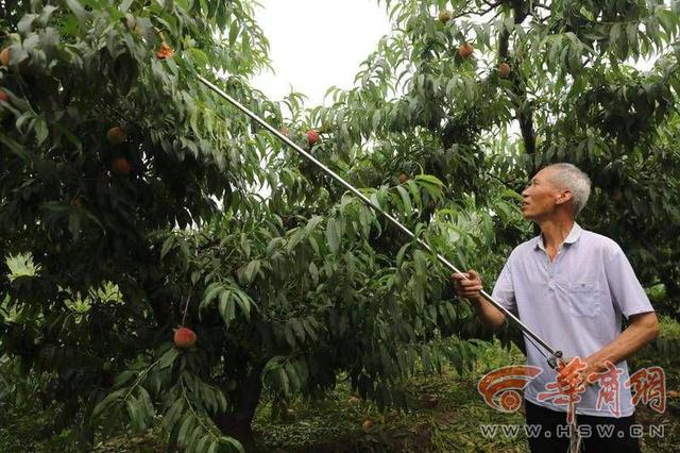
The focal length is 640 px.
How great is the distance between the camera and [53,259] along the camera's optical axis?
239cm

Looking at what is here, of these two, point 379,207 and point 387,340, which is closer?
point 379,207

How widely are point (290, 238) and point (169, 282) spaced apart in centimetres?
65

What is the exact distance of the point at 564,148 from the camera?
2734mm

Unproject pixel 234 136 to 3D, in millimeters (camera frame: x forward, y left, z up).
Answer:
(2172, 357, 303)

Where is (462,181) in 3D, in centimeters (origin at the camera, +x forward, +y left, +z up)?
(276, -53, 19)

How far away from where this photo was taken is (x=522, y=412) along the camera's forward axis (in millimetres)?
3623

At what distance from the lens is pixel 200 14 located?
2018 millimetres

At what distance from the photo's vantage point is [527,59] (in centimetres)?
263

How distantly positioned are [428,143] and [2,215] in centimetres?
170

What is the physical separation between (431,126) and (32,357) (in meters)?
1.87

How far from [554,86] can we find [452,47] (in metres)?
0.55

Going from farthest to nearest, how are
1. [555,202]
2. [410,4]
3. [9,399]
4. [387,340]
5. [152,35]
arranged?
[9,399], [410,4], [387,340], [555,202], [152,35]

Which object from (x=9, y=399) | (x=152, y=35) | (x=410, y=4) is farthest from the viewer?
(x=9, y=399)

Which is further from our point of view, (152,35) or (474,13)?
(474,13)

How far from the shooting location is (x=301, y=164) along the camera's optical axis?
2.53 meters

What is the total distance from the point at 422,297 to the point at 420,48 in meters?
1.37

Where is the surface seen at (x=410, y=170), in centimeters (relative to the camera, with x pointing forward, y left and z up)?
(269, -30, 23)

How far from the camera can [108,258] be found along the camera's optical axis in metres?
2.10

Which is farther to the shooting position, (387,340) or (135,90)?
(387,340)

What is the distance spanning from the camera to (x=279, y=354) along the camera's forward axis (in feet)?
7.24

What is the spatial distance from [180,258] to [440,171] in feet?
3.74

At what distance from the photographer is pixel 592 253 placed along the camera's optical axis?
1.76 meters
